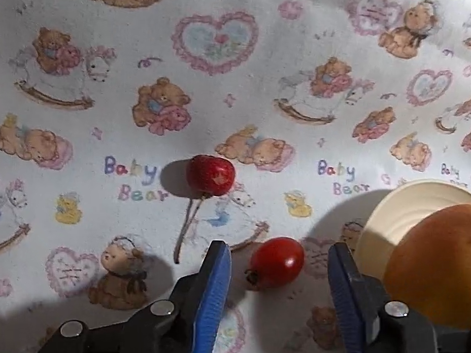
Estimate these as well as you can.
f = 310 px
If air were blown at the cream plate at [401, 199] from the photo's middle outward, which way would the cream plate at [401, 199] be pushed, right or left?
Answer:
right
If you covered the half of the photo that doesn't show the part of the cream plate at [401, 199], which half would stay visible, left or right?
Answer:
right
